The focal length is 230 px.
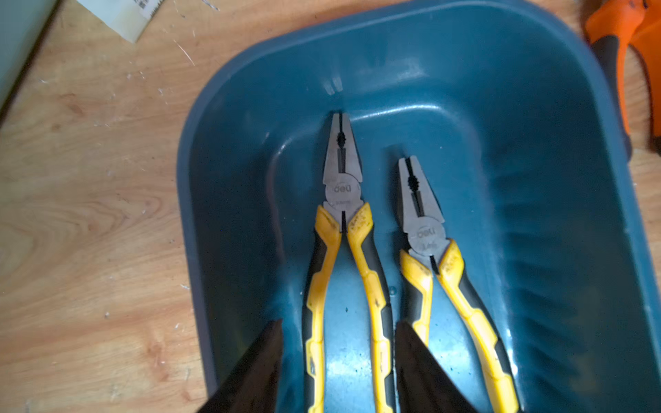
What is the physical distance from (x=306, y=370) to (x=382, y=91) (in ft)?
0.530

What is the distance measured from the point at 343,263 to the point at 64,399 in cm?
21.9

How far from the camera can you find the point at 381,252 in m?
0.146

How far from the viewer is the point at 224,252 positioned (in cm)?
10.7

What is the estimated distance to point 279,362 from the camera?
81 mm

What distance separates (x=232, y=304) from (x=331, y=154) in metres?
0.087

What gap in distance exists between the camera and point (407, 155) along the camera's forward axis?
14.5 cm

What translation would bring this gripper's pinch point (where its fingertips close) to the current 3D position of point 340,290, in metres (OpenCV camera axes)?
(0.004, 0.004, 0.053)

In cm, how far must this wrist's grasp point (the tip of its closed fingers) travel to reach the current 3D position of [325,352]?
6.7

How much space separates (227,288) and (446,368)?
0.138m

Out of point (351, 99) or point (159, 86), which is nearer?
point (351, 99)

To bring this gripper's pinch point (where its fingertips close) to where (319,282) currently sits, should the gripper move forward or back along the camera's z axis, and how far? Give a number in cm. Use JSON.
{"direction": "forward", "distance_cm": 3.8}

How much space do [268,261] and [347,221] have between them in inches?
2.14

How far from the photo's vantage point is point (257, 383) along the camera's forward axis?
6.2 centimetres

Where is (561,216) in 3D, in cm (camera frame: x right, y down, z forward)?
(10.3, 0.7, 10.4)

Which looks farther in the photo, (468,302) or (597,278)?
(468,302)

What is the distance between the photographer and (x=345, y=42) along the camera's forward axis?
0.097 metres

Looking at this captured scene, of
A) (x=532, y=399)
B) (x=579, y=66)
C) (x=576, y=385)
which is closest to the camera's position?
(x=579, y=66)

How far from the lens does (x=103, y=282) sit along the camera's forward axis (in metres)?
0.163

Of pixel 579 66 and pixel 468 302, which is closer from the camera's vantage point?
pixel 579 66

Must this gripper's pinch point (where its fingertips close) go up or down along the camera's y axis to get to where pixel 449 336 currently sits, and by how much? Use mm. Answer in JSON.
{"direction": "down", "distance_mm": 28}

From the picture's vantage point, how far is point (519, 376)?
0.137 m

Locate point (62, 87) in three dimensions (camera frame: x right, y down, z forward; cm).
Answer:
(-19.8, -7.7, 16.8)

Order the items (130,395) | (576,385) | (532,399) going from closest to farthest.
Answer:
(576,385) < (532,399) < (130,395)

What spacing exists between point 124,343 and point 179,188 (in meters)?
0.147

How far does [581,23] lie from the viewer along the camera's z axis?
0.144 metres

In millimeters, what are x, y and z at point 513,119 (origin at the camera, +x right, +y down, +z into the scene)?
(90, -38, 115)
